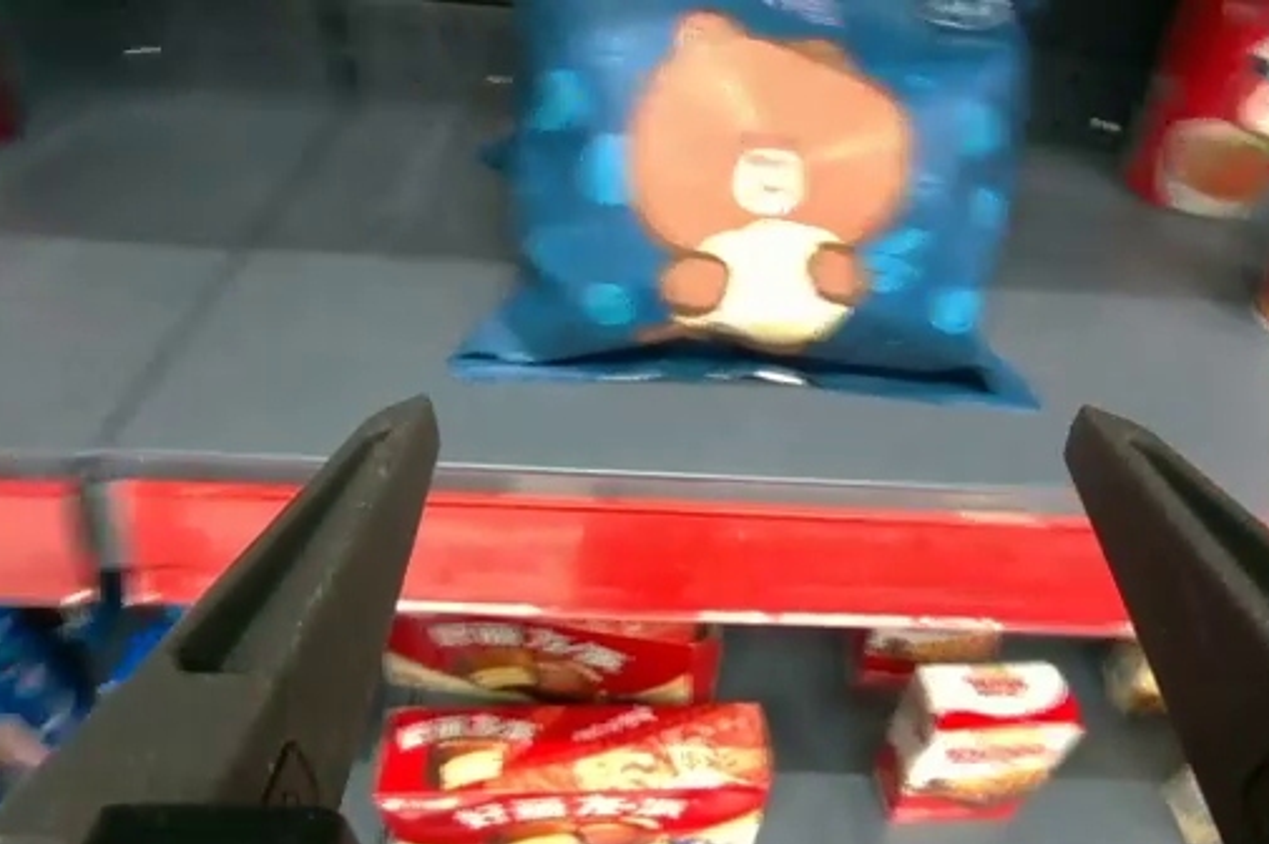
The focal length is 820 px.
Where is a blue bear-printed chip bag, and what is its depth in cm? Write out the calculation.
Pixel: (757, 159)
Opposite edges: (511, 175), (1005, 203)
Span in pixels = √((1005 − 511)² + (203 − 175)²) = 495 px
Physical span ≈ 16.6 cm
Depth = focal length × physical span ÷ span in pixels = 820 × 16.6 ÷ 495 = 27.5 cm
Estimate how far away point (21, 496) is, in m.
0.246
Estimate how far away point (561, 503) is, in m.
0.259
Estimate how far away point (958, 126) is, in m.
0.258
